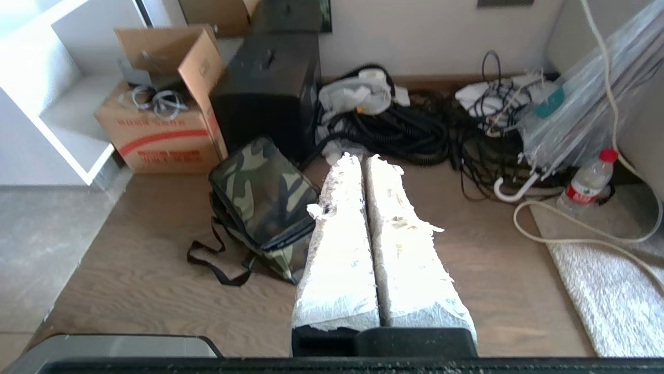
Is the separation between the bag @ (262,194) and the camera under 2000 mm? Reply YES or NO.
YES
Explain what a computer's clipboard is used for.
A clipboard temporarily holds copied or cut data so that it can be pasted elsewhere.
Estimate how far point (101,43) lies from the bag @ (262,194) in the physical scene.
about 957 mm
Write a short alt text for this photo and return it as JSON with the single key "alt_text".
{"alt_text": "Two white-wrapped gripper fingers reach over a wood-look floor cluttered with a bag, a cardboard box, cables and a bottle."}
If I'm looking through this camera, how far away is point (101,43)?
about 1188 mm
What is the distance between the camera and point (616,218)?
about 859 mm
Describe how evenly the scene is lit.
The lighting is uneven, with the upper left corner much brighter than the rest of the scene.
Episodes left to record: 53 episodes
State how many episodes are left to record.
There are 53 episodes left to record.
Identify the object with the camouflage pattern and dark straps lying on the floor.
It is a camouflage bag.
